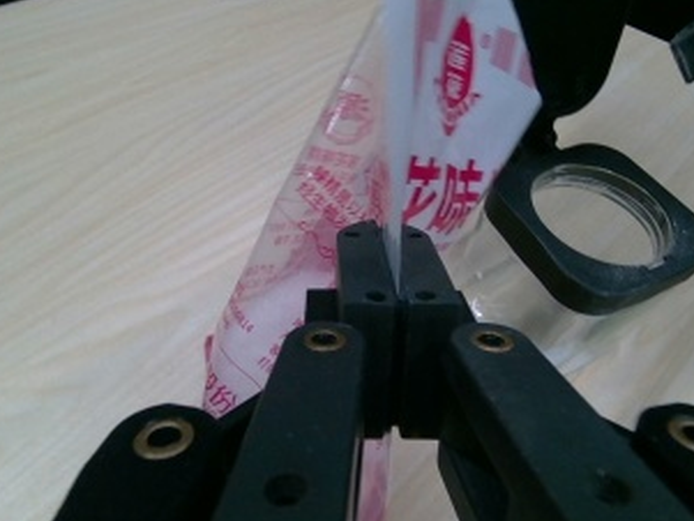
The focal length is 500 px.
sensor-to-point 538,250 distance ... 188 mm
measured depth of point 441,356 ... 80 mm
point 538,238 camera range ... 188 mm
point 21,178 distance from viewpoint ... 297 mm
